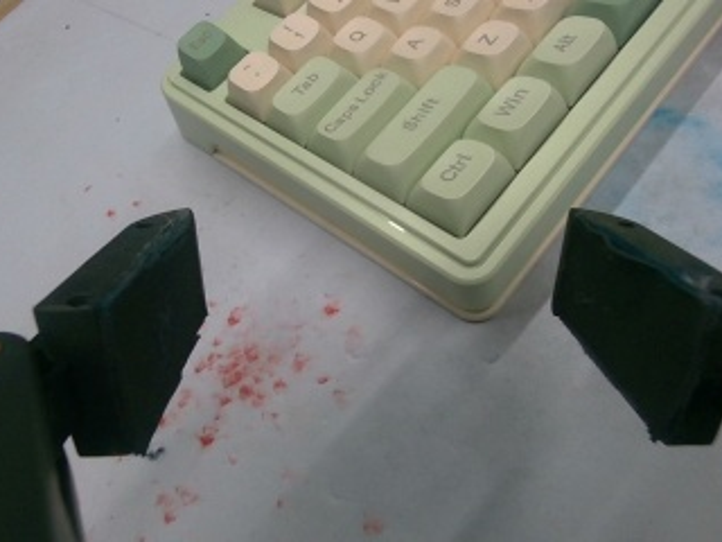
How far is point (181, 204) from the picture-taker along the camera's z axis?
185 millimetres

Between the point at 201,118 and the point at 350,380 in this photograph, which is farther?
the point at 201,118

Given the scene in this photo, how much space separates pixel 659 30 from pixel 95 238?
19.9 cm

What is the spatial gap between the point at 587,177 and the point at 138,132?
0.603 ft

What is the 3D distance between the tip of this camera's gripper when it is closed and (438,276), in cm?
2.1

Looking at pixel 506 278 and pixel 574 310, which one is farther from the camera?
pixel 506 278

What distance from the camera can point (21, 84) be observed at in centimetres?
26.9

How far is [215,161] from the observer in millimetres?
191

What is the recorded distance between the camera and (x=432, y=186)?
119 millimetres

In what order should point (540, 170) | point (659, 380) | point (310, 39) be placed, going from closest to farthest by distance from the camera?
point (659, 380), point (540, 170), point (310, 39)

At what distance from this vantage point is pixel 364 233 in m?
0.136

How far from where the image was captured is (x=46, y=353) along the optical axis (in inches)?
2.79

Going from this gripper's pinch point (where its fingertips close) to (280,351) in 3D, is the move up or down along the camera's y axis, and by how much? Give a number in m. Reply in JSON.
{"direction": "down", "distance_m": 0.028}

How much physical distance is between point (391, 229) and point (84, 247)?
0.132 m

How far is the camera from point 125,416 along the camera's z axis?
7.3 cm

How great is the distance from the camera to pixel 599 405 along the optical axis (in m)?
0.113

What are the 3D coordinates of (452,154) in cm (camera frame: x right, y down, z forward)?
(2.3, -2.9, 12.2)

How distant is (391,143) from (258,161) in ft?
0.161

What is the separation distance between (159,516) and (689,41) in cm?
19.3

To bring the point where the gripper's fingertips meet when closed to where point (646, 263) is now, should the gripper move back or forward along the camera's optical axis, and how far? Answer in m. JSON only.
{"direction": "back", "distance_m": 0.030}

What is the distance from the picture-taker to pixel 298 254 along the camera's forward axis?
0.158 metres

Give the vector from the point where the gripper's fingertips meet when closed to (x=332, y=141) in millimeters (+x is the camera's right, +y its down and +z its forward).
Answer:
(-11, -31, 26)

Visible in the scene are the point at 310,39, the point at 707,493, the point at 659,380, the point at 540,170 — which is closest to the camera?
the point at 659,380

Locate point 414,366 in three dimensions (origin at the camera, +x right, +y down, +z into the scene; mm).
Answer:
(14, 25, 129)

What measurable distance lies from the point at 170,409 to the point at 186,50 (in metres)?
0.115

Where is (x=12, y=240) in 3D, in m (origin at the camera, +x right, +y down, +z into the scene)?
(-0.148, -0.013, 0.205)
